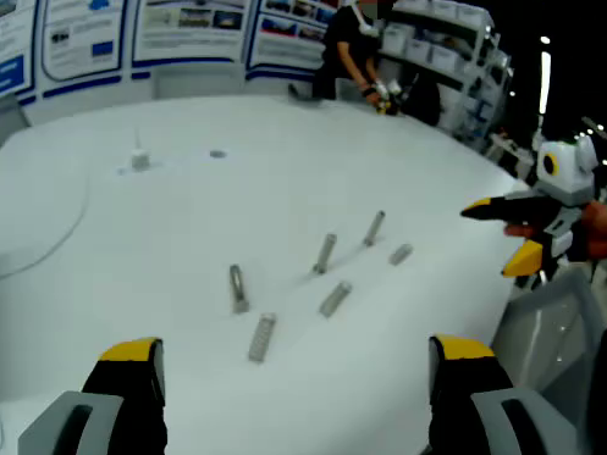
Estimate the depth separation of pixel (407, 342) relative to pixel (231, 362).
55 mm
Compare pixel (461, 201) with pixel (497, 98): which one is closer to the camera?
pixel (461, 201)
Depth of pixel (476, 257) from the viewer?
429 mm
Pixel (192, 366) — depth?
196 mm
For the log: distance between pixel (192, 366) and pixel (165, 161)?
408 mm
